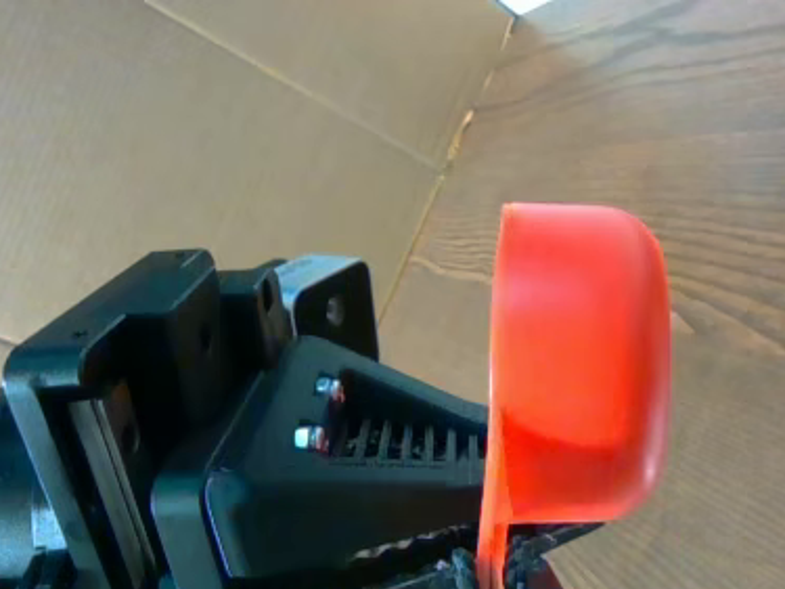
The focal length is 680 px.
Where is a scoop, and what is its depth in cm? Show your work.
Pixel: (578, 332)
Edges: (490, 407), (665, 418)
Apparent size = sqrt((665 - 490)**2 + (418 - 407)**2) = 175 px
True size ~ 2.6 cm
Distance from the camera = focal length * true size / apparent size = 680 * 2.6 / 175 = 10.1 cm
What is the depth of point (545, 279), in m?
0.097
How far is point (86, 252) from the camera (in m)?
0.713
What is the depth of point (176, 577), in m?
0.115
